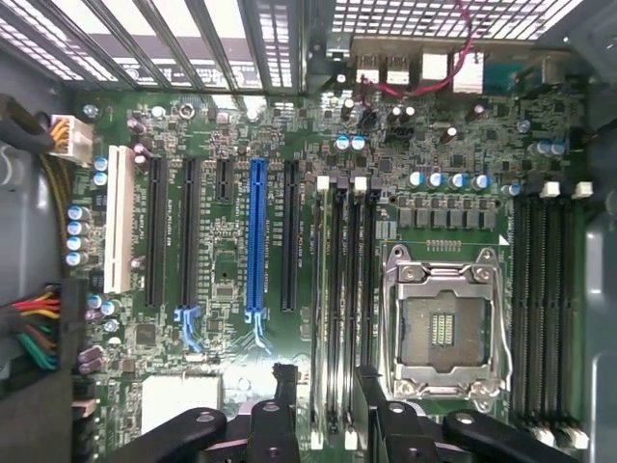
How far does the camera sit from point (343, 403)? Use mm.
232mm
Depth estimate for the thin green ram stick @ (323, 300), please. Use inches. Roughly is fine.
9in
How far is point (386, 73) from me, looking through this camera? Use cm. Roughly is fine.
22cm
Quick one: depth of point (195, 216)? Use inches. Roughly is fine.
9in
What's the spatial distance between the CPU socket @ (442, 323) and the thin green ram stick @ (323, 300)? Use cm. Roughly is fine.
8cm
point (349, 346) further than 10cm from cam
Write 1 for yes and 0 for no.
1
